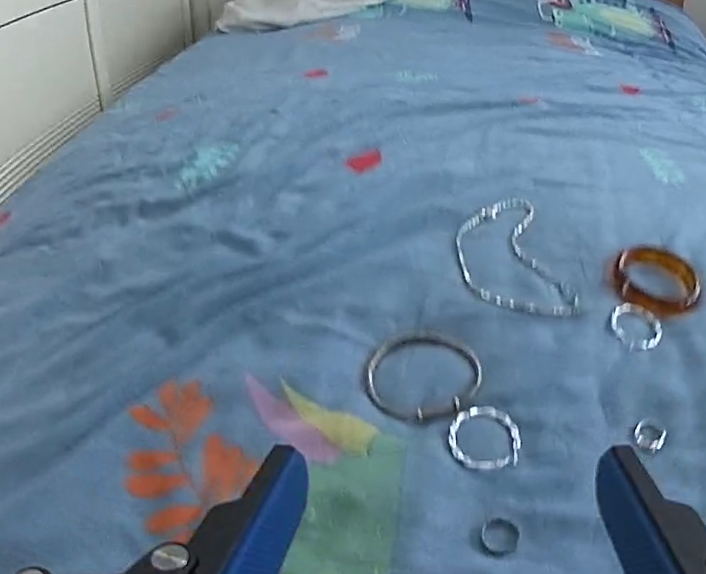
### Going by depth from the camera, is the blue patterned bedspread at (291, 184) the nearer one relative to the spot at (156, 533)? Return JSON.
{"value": false}

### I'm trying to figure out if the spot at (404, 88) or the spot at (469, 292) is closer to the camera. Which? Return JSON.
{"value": "spot at (469, 292)"}

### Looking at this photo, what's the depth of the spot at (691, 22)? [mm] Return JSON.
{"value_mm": 1210}

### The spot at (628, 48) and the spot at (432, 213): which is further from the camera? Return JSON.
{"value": "spot at (628, 48)"}

